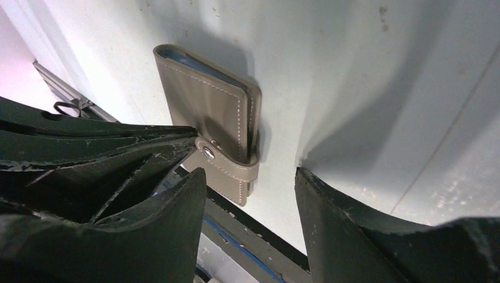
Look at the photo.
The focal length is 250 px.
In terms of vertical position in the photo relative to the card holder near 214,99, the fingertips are further down.
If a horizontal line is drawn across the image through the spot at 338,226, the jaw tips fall above it.
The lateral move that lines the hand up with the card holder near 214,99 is 1.9cm left.
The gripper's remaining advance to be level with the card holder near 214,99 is 2.1cm.
